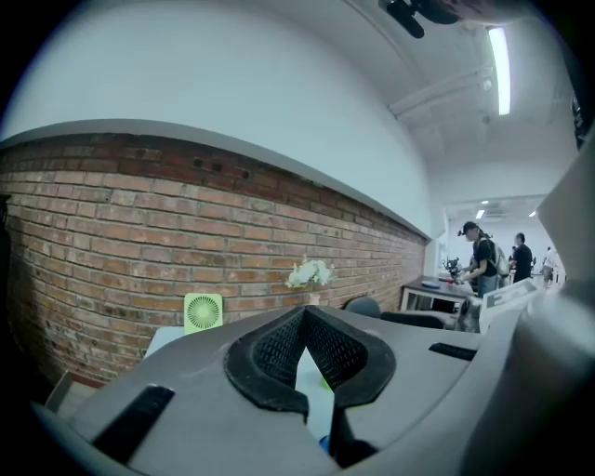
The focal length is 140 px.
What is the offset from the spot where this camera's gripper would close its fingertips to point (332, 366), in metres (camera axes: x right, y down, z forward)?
(0.011, 0.030, -0.040)

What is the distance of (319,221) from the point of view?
73.0 cm

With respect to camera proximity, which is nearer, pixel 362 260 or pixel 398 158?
pixel 362 260

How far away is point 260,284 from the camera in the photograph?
21.85 inches

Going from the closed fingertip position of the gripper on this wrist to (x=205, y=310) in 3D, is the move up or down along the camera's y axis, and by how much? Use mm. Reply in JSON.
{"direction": "down", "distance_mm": 204}

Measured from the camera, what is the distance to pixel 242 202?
1.713 ft

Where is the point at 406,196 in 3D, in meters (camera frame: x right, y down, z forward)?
(0.993, -0.382, 1.136)

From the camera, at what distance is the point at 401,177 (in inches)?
42.37

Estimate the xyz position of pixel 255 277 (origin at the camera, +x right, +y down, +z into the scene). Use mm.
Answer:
(-190, 166, 543)

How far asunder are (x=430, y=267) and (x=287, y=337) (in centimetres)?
299.5

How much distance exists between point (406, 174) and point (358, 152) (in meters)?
0.90

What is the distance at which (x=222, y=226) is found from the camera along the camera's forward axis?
0.48m

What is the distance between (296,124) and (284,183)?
0.862ft

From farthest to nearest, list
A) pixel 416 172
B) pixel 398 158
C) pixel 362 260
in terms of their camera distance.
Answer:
pixel 416 172 > pixel 398 158 > pixel 362 260

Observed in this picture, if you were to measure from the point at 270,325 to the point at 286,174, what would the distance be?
655 millimetres

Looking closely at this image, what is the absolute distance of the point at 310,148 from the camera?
0.53m

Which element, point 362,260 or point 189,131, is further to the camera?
point 362,260

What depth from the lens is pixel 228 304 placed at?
479 millimetres

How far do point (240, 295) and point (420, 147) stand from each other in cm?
328.4

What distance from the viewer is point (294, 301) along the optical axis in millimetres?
638

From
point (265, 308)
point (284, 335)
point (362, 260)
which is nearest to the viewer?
point (284, 335)

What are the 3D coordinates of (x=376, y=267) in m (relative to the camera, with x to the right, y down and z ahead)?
(0.593, 0.246, 1.045)

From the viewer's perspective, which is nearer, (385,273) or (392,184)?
(392,184)

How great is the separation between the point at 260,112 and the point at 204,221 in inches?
17.87

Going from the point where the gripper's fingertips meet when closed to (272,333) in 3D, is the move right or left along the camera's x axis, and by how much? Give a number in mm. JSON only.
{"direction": "left", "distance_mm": 25}

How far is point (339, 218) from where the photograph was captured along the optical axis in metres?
0.82

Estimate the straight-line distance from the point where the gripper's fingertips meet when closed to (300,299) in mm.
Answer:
605
